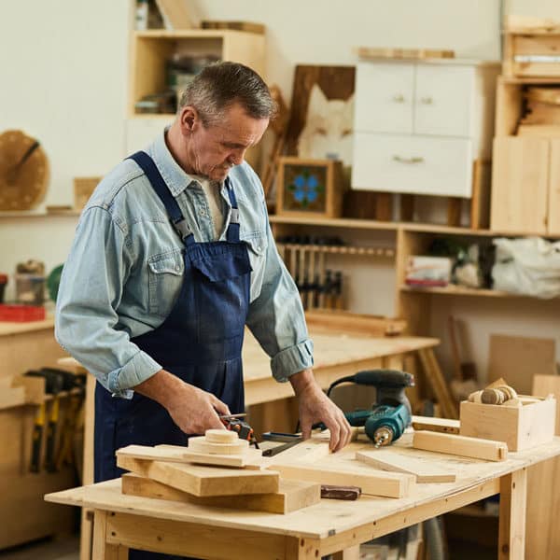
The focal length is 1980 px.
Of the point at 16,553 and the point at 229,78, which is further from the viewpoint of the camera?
the point at 16,553

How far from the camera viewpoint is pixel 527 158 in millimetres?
9199

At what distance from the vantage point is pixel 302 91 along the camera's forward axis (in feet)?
34.0

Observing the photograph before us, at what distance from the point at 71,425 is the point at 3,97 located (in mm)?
1883

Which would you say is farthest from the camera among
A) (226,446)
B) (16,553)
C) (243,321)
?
(16,553)

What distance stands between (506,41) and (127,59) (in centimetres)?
222

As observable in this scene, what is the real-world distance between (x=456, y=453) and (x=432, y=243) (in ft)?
17.3

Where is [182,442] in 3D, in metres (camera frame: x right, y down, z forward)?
(-0.24, 0.40, 4.92)

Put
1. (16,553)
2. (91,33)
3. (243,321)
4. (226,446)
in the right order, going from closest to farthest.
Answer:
(226,446), (243,321), (16,553), (91,33)

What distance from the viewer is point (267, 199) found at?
1072cm

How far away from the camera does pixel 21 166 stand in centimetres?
981

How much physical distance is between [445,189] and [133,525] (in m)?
5.58

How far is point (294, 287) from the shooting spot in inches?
215

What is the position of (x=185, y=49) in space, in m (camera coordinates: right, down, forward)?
(-0.51, -1.25, 10.75)

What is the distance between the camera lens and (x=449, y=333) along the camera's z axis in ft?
33.2

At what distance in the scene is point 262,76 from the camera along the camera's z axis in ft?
34.4

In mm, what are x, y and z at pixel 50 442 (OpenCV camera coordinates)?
(-1009, 717, 8737)

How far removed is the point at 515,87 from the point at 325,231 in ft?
5.32

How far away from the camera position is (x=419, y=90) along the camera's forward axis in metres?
9.46

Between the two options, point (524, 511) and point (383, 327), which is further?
point (383, 327)

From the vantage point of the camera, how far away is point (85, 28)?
33.4 ft

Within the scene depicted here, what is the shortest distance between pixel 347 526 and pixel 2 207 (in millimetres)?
6167

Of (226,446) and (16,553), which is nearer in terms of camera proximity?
(226,446)
